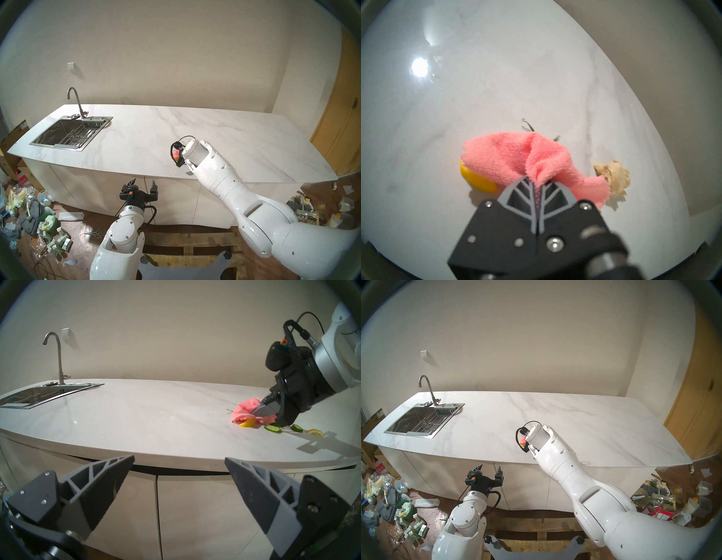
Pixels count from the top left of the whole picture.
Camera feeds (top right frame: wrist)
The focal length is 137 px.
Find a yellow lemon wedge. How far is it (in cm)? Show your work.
Location: (476, 179)
Edges: (459, 168), (495, 193)
Apparent size = √((495 - 459)² + (193 - 168)²) = 44 px
True size ≈ 3.3 cm
Depth = focal length · true size / apparent size = 137 · 3.3 / 44 = 10.3 cm
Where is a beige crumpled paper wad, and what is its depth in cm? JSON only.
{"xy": [612, 179], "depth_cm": 16.7}
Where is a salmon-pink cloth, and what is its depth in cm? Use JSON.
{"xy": [517, 158], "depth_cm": 11.4}
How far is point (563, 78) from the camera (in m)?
0.256
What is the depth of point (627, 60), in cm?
65.5
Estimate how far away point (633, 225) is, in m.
0.195
